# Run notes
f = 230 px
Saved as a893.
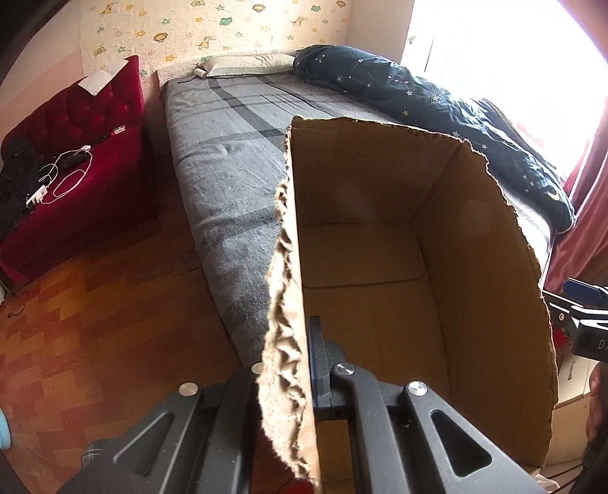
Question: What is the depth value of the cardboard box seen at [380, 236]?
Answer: roughly 187 mm

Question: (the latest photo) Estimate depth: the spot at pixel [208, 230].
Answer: roughly 320 mm

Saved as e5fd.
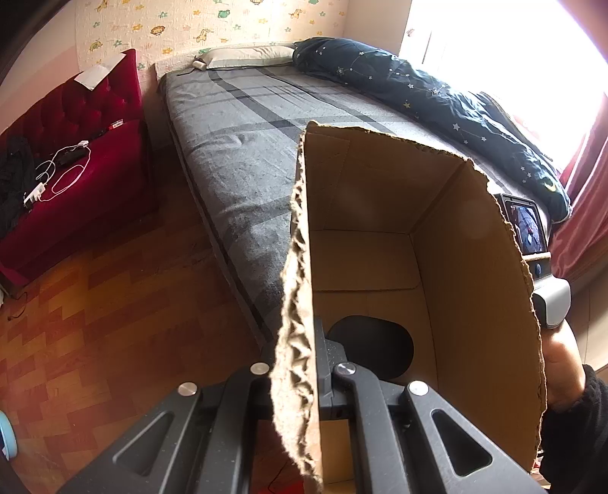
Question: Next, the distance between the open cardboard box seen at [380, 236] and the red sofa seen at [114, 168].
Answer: roughly 1130 mm

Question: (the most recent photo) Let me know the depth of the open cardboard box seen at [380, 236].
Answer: roughly 195 mm

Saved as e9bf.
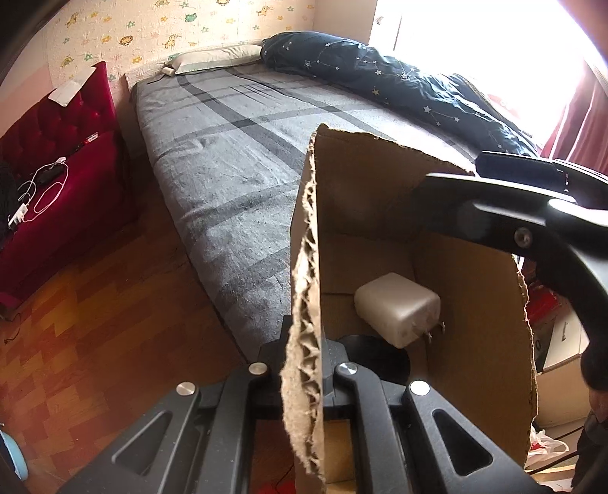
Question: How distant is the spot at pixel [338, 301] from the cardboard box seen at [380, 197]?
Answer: roughly 82 mm

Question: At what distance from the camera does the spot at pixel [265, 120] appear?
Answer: roughly 529 mm

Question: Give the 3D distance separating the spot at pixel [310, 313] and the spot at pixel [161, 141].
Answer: roughly 621 mm

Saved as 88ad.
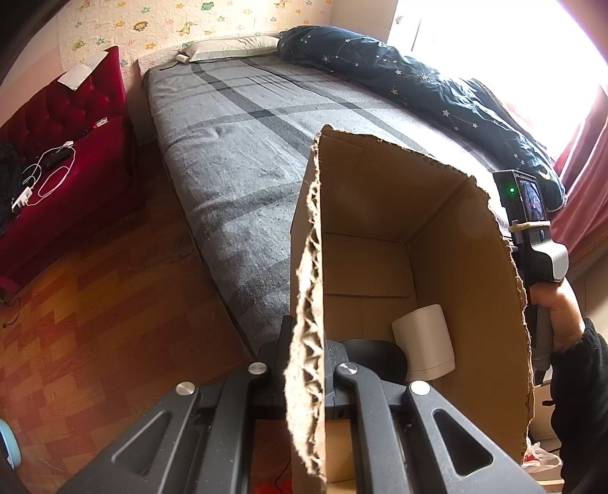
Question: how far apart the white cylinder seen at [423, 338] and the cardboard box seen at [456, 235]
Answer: roughly 78 mm

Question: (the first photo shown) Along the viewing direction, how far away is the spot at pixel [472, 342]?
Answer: roughly 121 mm

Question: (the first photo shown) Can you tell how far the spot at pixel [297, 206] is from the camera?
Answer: roughly 165 mm

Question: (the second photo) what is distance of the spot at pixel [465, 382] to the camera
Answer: roughly 117 mm

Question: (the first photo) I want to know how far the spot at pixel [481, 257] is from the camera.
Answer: roughly 114 mm

